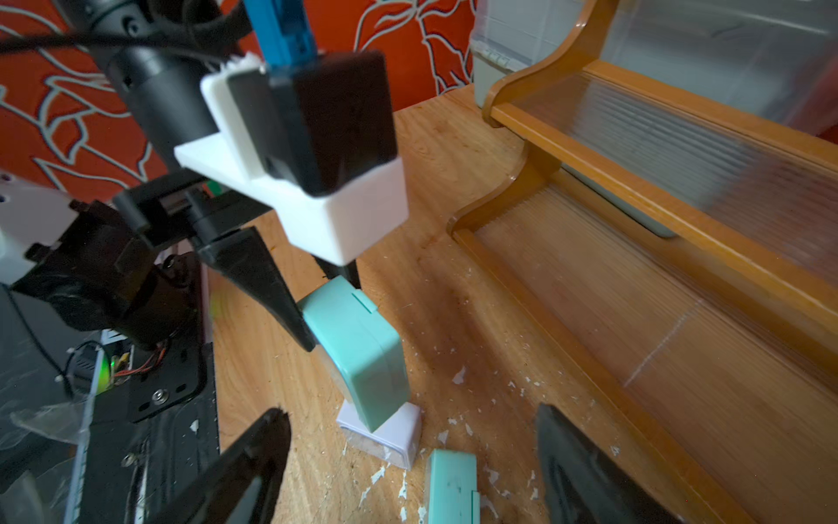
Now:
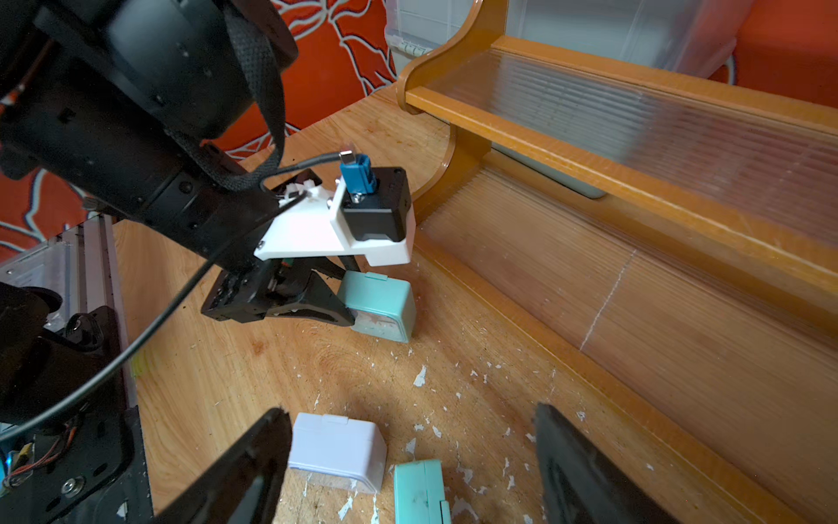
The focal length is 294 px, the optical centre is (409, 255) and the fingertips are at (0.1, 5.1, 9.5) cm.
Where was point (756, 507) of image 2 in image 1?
out of view
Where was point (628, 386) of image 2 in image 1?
[671, 434]
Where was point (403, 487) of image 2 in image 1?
[440, 470]
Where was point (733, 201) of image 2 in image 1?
[823, 271]
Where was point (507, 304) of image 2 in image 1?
[555, 325]
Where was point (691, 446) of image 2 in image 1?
[731, 509]
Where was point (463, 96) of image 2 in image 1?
[543, 115]
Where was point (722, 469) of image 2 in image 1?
out of view
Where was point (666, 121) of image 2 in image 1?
[760, 174]
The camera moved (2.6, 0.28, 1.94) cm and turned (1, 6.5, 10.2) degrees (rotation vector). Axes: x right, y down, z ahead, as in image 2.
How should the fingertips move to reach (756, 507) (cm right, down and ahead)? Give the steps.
Same point in image 1: out of view, so can't triangulate
Depth by eye ≈ 18.6 cm
Right of the camera ≈ 21.9 cm
Down from the camera ≈ 14.9 cm
Offset = (right, down, depth) − fingertips = (21.9, 14.9, 18.6) − (0.1, 5.1, 9.5) = (21.8, 9.8, 9.1) cm
Between the fingers? no
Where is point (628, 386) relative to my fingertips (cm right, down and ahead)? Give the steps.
Same point in image 1: (671, 434)
Lens distortion: small, but non-square pixels can throw off triangulation
Depth by eye ≈ 25.4 cm
Right of the camera ≈ 19.0 cm
Down from the camera ≈ 10.6 cm
Offset = (right, down, depth) − fingertips = (19.0, 10.6, 25.4) − (0.1, 5.1, 9.5) = (18.9, 5.5, 15.9) cm
Between the fingers? no
